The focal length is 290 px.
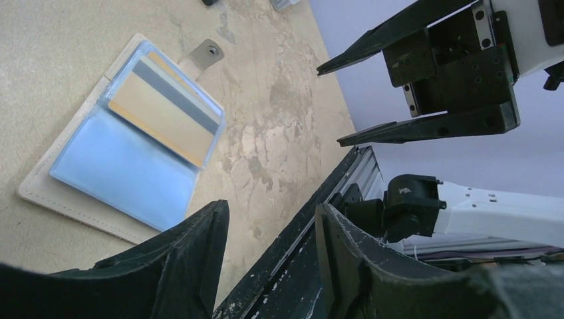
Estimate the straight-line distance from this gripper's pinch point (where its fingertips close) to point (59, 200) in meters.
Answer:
0.129

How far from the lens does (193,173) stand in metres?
0.249

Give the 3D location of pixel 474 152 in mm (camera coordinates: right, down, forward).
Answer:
(416, -18, 626)

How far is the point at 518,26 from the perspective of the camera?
0.620 feet

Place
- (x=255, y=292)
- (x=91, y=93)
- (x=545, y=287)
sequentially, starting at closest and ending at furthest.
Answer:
(x=545, y=287)
(x=91, y=93)
(x=255, y=292)

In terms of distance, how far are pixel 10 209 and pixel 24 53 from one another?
0.096 metres

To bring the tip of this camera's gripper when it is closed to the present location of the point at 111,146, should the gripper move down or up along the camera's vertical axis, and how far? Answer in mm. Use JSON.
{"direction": "up", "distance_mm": 34}

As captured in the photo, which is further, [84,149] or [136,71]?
[136,71]

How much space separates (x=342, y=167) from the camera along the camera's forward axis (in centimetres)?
56.0

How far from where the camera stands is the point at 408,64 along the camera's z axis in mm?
220

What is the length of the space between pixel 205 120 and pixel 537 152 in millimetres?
659

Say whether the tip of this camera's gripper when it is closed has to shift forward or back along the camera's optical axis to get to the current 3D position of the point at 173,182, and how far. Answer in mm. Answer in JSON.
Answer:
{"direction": "forward", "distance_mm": 81}

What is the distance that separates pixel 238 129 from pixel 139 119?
0.424 feet

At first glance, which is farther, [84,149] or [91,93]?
[91,93]

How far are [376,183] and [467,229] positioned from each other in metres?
0.305

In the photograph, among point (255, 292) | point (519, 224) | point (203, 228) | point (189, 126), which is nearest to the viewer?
point (203, 228)

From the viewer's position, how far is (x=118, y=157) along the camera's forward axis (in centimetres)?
19.7

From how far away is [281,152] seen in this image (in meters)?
0.393

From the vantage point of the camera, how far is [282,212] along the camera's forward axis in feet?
1.187

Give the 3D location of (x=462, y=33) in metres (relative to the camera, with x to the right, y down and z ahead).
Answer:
(0.125, -0.090, 0.201)

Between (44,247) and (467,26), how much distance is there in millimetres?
303

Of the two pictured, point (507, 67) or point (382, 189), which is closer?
point (507, 67)

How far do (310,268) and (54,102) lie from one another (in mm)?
319

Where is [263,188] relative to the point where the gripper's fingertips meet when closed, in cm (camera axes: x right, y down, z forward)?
(-1.8, 0.8, 19.2)

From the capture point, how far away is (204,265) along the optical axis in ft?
0.361

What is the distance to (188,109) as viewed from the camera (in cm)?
24.7

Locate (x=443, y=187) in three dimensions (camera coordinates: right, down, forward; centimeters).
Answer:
(22.7, 3.8, 40.8)
